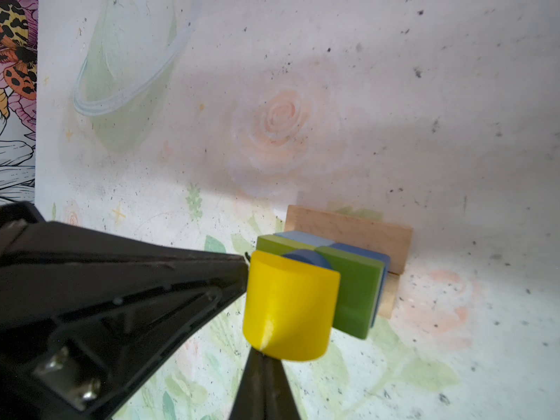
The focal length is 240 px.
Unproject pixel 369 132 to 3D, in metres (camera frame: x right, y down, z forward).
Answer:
(0.056, -0.045, 0.155)

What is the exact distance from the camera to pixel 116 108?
29.1 centimetres

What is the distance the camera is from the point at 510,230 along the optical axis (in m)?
0.125

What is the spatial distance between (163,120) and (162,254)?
21.0 centimetres

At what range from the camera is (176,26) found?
24.0cm

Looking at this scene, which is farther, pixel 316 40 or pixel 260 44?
pixel 260 44

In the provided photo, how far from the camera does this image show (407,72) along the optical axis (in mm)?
146

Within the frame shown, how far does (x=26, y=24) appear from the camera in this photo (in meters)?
0.432

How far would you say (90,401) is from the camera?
76mm

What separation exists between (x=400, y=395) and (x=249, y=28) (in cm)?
26.9

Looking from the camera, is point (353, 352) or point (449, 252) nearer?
point (449, 252)

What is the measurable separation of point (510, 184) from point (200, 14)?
26.5cm

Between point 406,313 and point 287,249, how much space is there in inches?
3.46

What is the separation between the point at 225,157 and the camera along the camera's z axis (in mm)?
209

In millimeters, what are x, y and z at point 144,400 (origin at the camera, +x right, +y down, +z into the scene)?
(-167, 218, 266)

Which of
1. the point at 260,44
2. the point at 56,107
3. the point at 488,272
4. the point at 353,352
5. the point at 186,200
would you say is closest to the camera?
the point at 488,272

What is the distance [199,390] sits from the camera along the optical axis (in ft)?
0.730

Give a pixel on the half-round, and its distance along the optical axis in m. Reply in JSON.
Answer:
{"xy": [291, 309], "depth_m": 0.077}
